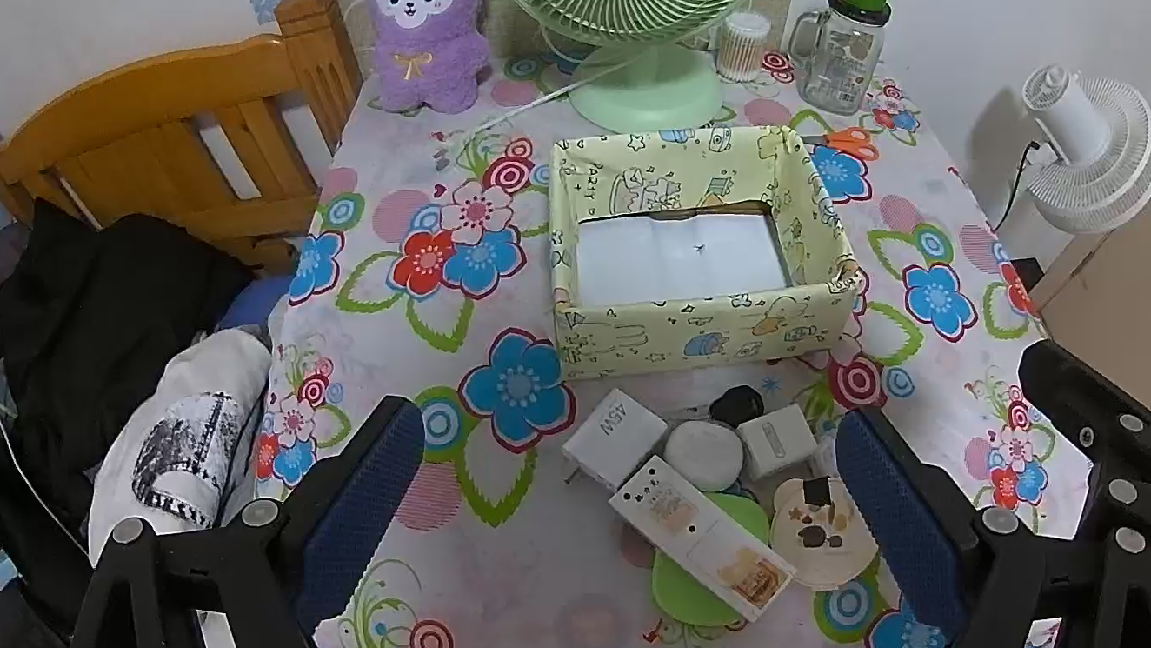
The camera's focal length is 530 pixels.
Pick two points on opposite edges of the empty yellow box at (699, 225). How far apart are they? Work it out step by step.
Actual size ≈ 17.7 cm
Opposite edges: (690, 129), (713, 364)
Size in pixels = sqrt((713 - 690)^2 + (364 - 129)^2) = 236 px
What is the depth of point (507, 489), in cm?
32.9
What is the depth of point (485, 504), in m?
0.32
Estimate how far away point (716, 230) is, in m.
0.46
